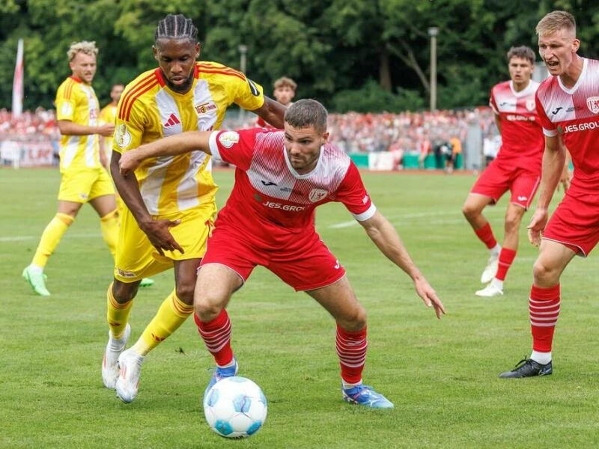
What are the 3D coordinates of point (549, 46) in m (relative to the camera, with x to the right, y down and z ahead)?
(1.57, -1.12, 7.25)

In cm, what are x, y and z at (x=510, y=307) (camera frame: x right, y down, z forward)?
(195, 77, 1070)

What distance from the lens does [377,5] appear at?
60406 mm

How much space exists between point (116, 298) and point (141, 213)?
0.84m

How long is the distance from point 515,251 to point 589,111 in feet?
14.9

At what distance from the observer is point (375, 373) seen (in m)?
7.67

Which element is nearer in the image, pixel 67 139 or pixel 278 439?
pixel 278 439

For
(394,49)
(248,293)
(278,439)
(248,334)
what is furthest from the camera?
(394,49)

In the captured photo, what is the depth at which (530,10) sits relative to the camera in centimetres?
5591

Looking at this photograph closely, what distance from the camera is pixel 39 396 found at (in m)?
6.98

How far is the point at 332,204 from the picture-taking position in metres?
25.7

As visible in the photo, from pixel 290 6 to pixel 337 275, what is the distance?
56.6 metres

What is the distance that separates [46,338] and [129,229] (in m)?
2.12

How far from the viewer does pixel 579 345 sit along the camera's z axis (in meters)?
8.70

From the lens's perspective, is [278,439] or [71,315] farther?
[71,315]

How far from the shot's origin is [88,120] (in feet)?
40.5

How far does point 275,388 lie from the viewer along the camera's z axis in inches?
284

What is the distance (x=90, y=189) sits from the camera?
12469mm

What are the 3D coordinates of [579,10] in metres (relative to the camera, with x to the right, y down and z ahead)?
(13.06, -10.02, 54.06)

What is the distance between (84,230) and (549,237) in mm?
12843

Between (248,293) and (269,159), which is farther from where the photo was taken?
(248,293)

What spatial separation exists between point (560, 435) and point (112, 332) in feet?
10.1

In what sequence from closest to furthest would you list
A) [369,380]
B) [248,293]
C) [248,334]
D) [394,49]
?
[369,380] → [248,334] → [248,293] → [394,49]
